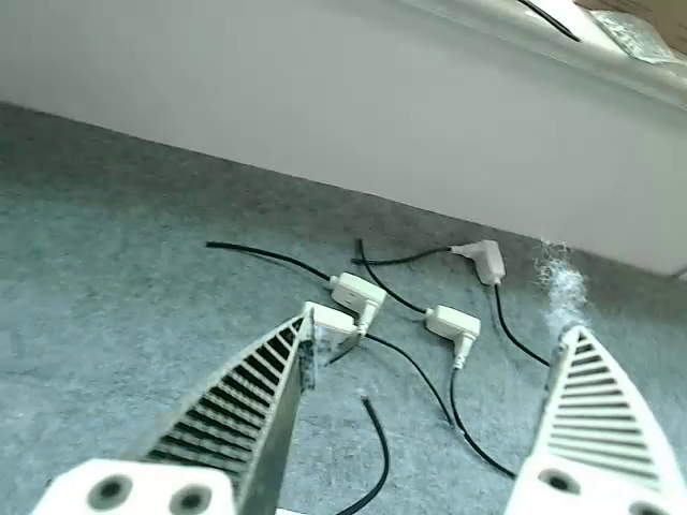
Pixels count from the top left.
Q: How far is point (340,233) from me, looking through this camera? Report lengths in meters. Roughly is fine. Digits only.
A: 0.55
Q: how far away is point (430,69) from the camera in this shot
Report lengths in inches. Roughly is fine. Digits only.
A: 19
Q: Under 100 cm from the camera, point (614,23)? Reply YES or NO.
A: YES
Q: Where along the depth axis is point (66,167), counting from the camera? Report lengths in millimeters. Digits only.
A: 485
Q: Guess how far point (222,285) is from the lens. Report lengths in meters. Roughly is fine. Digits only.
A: 0.46
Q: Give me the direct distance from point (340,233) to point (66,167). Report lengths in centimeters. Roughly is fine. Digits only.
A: 29
